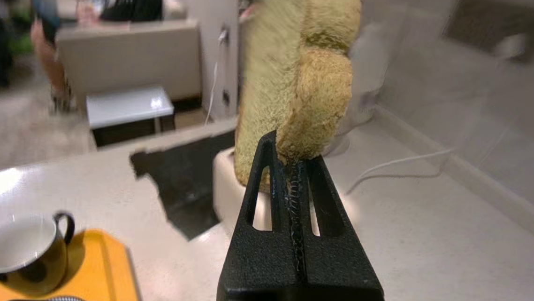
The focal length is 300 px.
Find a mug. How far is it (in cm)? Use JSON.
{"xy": [22, 256], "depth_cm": 38.8}
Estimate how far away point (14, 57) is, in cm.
269.7
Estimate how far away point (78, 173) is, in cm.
62.7
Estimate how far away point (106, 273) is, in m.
0.460
